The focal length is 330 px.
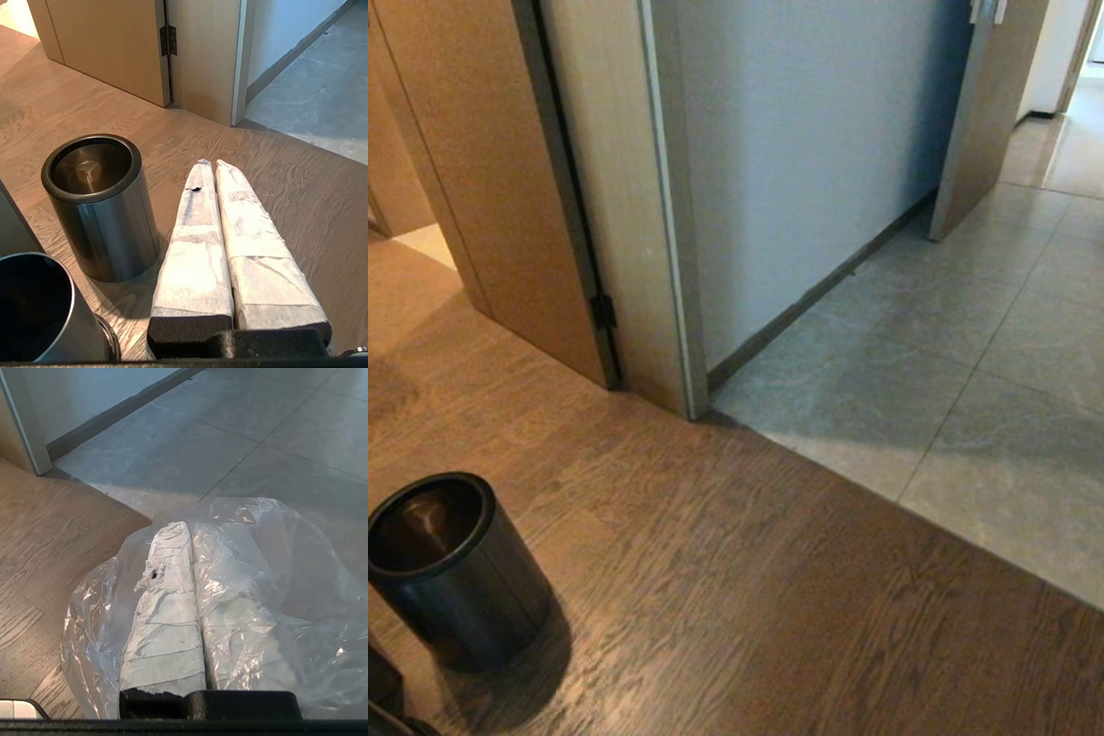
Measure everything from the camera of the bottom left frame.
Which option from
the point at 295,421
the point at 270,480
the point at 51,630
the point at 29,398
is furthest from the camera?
the point at 295,421

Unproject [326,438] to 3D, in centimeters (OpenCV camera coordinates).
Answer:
(60.2, -48.4, 143.9)

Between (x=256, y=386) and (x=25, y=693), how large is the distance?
5.724 feet

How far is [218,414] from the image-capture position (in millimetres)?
1558

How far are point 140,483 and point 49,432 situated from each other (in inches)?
16.12

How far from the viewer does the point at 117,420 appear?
1499 millimetres

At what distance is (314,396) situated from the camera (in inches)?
66.46

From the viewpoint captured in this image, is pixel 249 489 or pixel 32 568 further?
pixel 249 489

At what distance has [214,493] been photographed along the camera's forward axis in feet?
3.883

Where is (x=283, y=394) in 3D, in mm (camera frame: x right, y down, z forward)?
(497, -794, 1694)

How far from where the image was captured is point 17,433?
3.605 feet

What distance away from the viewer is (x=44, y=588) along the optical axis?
90.8 cm

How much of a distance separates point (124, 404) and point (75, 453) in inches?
14.28

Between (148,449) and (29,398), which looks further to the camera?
(148,449)

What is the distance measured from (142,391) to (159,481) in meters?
0.616

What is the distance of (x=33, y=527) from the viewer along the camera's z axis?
1.056 m

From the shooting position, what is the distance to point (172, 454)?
1.337 metres

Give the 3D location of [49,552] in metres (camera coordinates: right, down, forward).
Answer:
(-0.421, 0.000, 0.994)

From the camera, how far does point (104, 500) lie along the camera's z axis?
1145mm

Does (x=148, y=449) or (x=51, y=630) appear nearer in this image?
(x=51, y=630)

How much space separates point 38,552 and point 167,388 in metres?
1.157

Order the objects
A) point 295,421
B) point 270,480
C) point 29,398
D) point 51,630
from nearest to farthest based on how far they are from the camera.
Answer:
point 51,630 < point 29,398 < point 270,480 < point 295,421

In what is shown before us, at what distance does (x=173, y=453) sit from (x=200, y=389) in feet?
1.966
